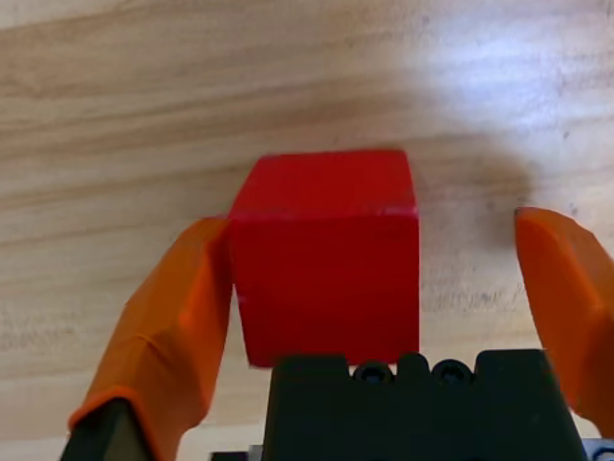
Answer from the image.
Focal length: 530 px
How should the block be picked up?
squeeze it by two opposite sides
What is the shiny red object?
a red cube-shaped block
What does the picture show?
A gripper with two orange fingertips is positioned around a red block on a light wooden surface.
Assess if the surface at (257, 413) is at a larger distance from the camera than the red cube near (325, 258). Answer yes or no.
yes
